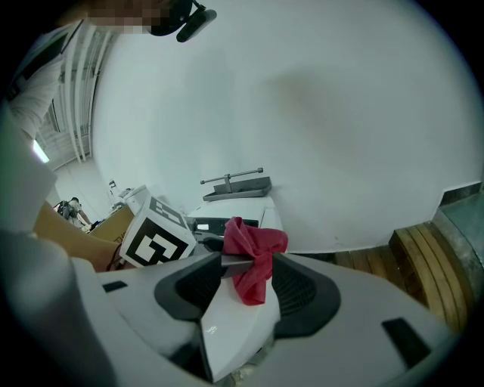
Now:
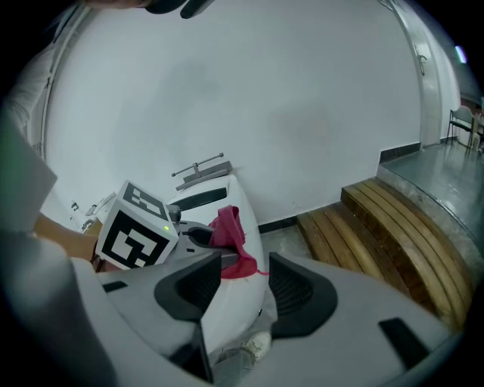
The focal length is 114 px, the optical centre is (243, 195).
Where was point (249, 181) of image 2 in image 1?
[289, 205]
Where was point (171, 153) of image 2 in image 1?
[203, 157]
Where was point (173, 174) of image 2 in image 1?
[202, 182]
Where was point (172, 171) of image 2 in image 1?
[201, 179]
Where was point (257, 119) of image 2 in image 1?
[313, 127]
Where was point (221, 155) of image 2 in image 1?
[260, 170]
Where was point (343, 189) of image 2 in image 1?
[395, 232]
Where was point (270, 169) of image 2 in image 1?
[318, 195]
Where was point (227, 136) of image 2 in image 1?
[270, 146]
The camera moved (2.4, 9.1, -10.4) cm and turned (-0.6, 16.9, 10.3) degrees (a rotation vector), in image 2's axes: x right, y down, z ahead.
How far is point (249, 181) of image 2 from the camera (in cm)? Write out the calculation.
Same point in image 1: (289, 205)
Lens distortion: small
With the camera's turn undone = (289, 205) rotated by (0.6, -16.9, -10.3) degrees = (254, 198)
Shift in y = 198 - 181 = 17 px
Pixels from centre = 198 - 195 = 3 px
Depth = (focal length * move down - pixels from centre * move ahead) / shift = (114 * 9.1 - 3 * (-10.4)) / 17 = (1037.4 - (-31.2)) / 17 = 1068.6 / 17 = 62.9 cm
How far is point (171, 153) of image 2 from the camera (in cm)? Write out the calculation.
Same point in image 1: (203, 157)
Lens distortion: too large to triangulate
Depth ~ 54.9 cm
